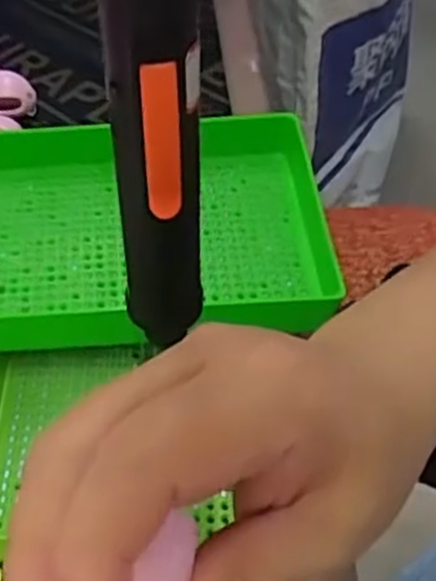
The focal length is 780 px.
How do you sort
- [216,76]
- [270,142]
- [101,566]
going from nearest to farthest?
[101,566], [270,142], [216,76]

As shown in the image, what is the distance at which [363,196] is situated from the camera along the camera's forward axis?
1.295 meters

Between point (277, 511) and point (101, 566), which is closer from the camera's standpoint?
point (101, 566)

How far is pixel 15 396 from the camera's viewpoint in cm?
41.8

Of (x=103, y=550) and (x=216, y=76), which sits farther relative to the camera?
(x=216, y=76)

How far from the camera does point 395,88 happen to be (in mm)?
1271

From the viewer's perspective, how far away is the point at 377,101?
1.238m

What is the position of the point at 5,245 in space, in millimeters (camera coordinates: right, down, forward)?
(-127, -27, 453)

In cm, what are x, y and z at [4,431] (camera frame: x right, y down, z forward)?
(-11.5, 7.6, 40.4)

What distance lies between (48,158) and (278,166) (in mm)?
147

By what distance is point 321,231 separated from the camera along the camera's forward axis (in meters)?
0.483

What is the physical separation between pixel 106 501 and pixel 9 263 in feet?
0.979

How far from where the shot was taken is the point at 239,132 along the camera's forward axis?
49.9 cm

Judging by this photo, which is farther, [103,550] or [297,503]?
[297,503]

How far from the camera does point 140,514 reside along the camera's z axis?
0.168 meters

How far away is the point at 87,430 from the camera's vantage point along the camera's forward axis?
0.185 meters

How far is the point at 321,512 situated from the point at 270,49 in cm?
92.0

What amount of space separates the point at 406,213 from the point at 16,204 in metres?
0.628

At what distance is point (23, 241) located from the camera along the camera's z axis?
0.455m

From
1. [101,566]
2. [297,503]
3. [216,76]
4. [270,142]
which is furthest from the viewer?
[216,76]

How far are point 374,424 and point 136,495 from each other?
0.247 ft

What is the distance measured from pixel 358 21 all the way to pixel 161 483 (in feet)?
3.198

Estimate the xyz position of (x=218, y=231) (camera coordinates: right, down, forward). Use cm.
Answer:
(-0.1, -3.5, 47.0)
